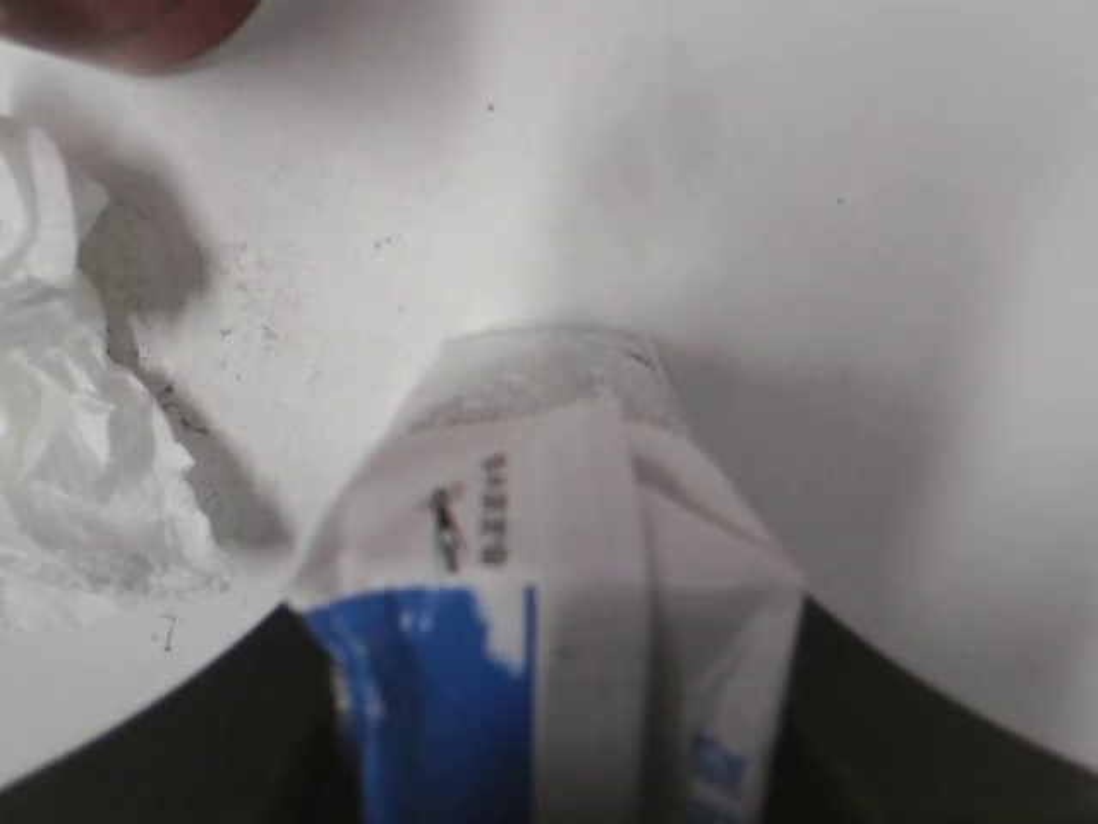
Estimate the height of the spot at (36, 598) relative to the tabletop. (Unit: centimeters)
2.0 centimeters.
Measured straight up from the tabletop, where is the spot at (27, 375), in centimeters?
1.7 centimeters.
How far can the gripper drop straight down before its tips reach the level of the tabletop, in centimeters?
4.5 centimeters.
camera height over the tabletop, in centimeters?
15.8 centimeters.
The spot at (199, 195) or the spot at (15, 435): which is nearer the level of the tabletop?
The spot at (199, 195).
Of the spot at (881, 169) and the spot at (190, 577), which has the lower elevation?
The spot at (881, 169).
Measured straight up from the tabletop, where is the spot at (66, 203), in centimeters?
2.7 centimeters.
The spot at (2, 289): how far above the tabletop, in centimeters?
3.6 centimeters.
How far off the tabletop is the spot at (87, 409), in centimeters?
1.7 centimeters.
